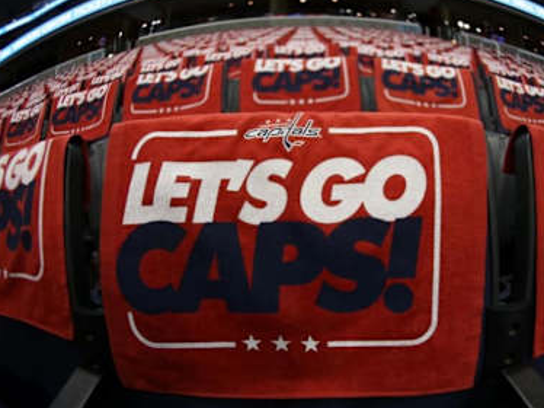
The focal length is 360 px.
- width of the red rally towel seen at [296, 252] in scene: 44.0 cm.
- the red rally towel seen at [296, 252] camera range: 40.6 cm.
